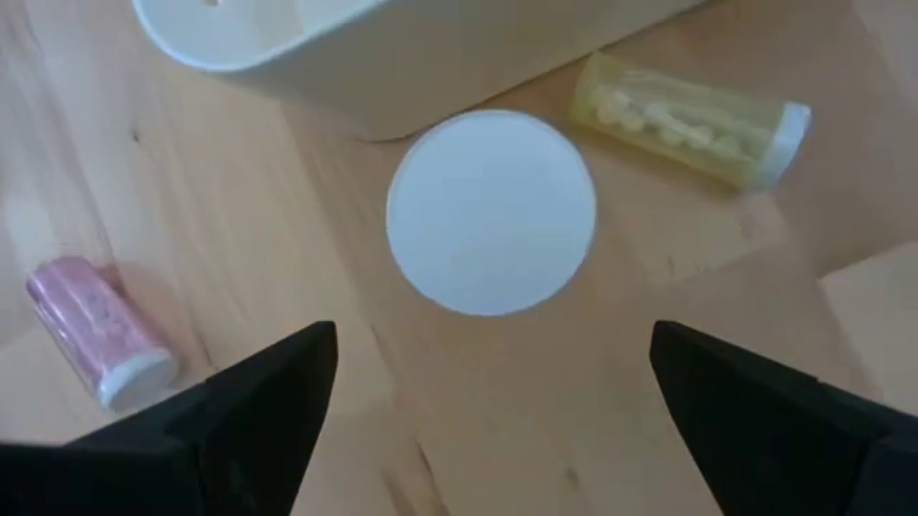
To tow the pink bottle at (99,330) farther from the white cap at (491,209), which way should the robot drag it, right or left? left
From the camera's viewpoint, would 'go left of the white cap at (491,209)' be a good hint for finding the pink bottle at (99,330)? yes
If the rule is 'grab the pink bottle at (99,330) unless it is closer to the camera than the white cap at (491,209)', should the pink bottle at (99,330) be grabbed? yes
